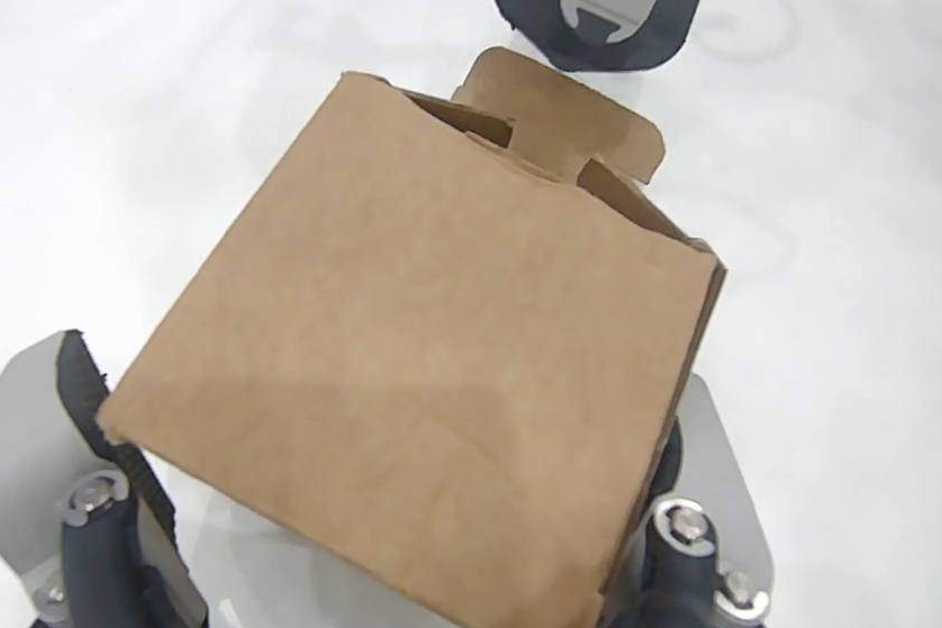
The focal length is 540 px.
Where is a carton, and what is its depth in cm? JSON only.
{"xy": [440, 288], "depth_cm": 9.3}
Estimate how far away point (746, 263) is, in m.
0.198
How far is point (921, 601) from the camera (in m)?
0.164
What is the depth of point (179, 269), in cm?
17.5
